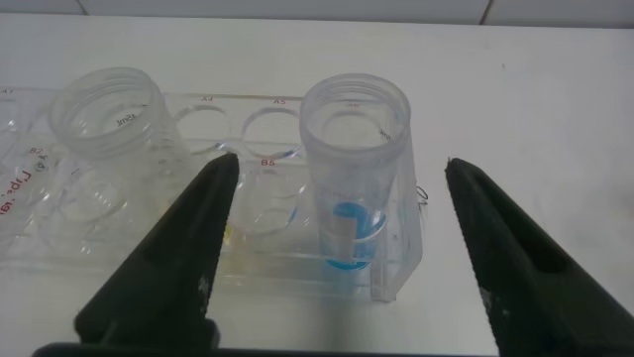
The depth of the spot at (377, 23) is 31.1 centimeters.
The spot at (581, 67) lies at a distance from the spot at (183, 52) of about 35.1 centimeters.
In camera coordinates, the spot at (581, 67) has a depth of 27.2 centimeters.
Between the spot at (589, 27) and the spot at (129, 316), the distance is 41.6 centimeters.
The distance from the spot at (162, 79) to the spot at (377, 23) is 20.6 centimeters.
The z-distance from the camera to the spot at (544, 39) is 29.3 centimeters.
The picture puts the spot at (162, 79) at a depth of 27.7 centimeters.
